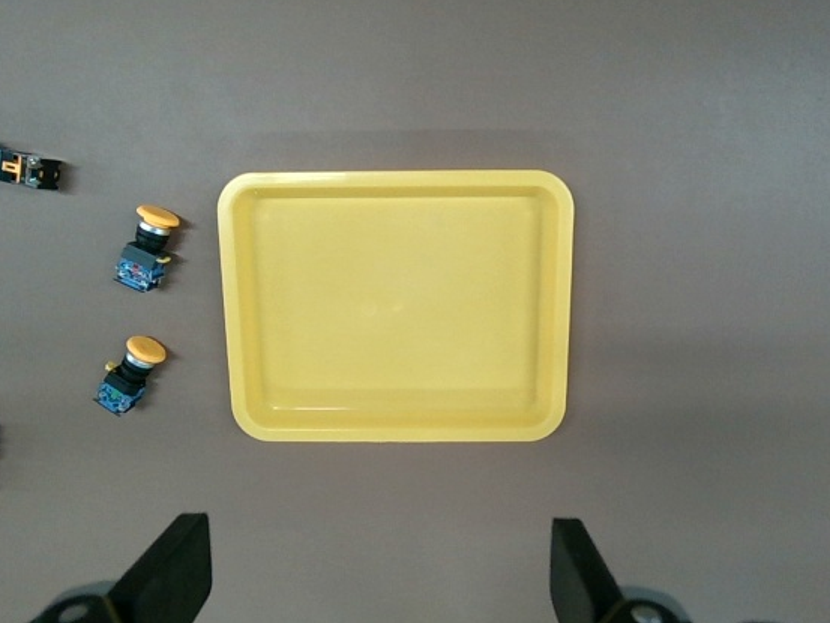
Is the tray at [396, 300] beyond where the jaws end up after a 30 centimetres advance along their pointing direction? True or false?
True

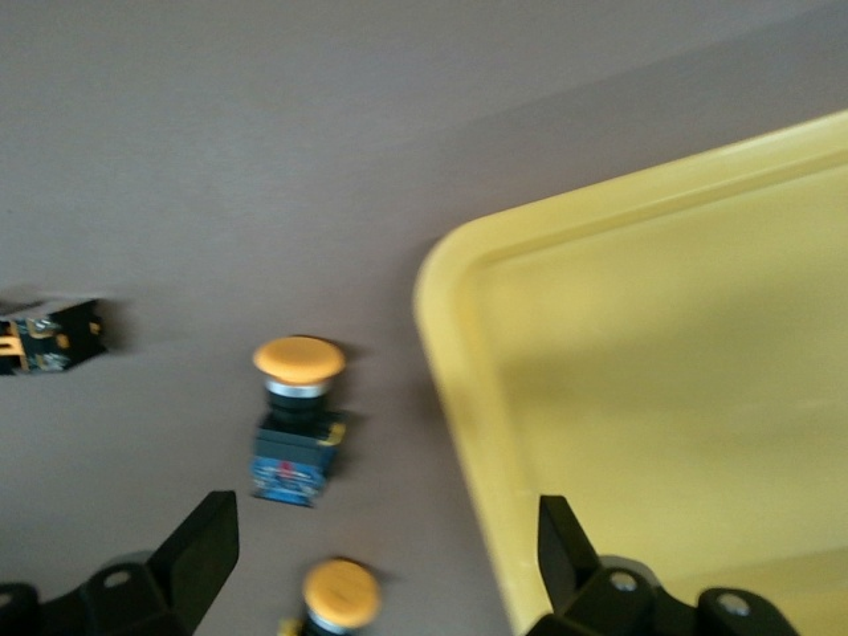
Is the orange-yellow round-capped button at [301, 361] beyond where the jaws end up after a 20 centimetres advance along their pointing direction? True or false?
False

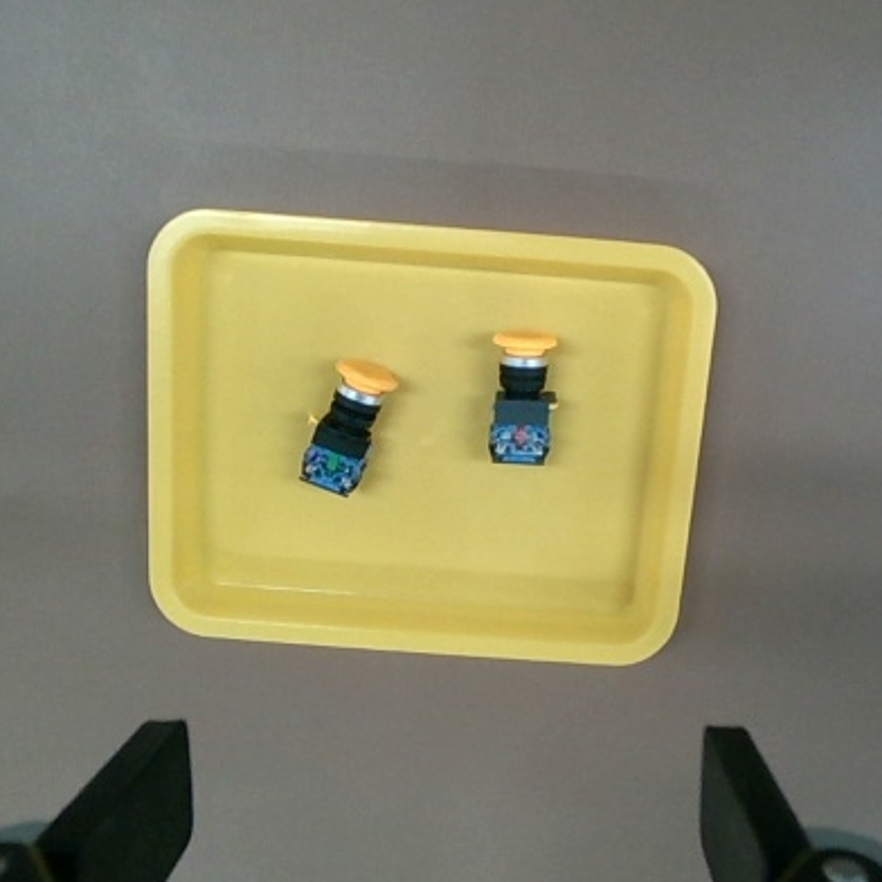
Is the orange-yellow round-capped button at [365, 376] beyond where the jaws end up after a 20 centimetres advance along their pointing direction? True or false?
True

